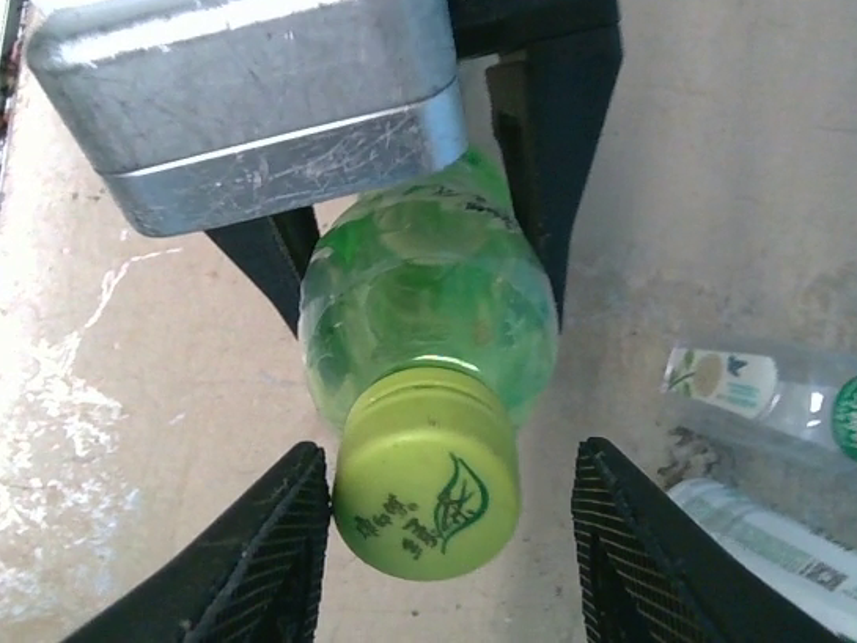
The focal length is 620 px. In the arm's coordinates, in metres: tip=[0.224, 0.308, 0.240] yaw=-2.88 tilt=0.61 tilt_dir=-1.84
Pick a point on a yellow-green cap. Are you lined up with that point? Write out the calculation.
Yellow-green cap: pixel (428, 477)
Going straight down, the gripper lands at: (453, 472)
Error right in the image ≈ -0.006 m
Error up in the image ≈ 0.002 m
Image right, in the arm's axes = (cos(yaw), sin(yaw)) = (cos(-2.88), sin(-2.88)) = (-0.966, -0.259)
Image up, in the arm's axes = (-sin(yaw), cos(yaw)) = (0.259, -0.966)
Move = error right * image right + error up * image up = -0.006 * (-0.966, -0.259) + 0.002 * (0.259, -0.966) = (0.006, 0.000) m
Target = tip + move = (0.224, 0.308) + (0.006, 0.000) = (0.230, 0.308) m
Distance to move = sqrt(0.006^2 + 0.000^2) = 0.006 m
Lined up (within 0.02 m)? 0.006 < 0.02, so yes
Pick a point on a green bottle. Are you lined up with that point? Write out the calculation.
Green bottle: pixel (431, 324)
Going straight down, the gripper lands at: (453, 472)
Error right in the image ≈ 0.004 m
Error up in the image ≈ 0.022 m
Image right, in the arm's axes = (cos(yaw), sin(yaw)) = (cos(-2.88), sin(-2.88)) = (-0.966, -0.259)
Image up, in the arm's axes = (-sin(yaw), cos(yaw)) = (0.259, -0.966)
Move = error right * image right + error up * image up = 0.004 * (-0.966, -0.259) + 0.022 * (0.259, -0.966) = (0.002, -0.022) m
Target = tip + move = (0.224, 0.308) + (0.002, -0.022) = (0.226, 0.286) m
Distance to move = sqrt(0.002^2 + (-0.022)^2) = 0.022 m
Lined up (within 0.02 m)? 0.022 >= 0.02, so no
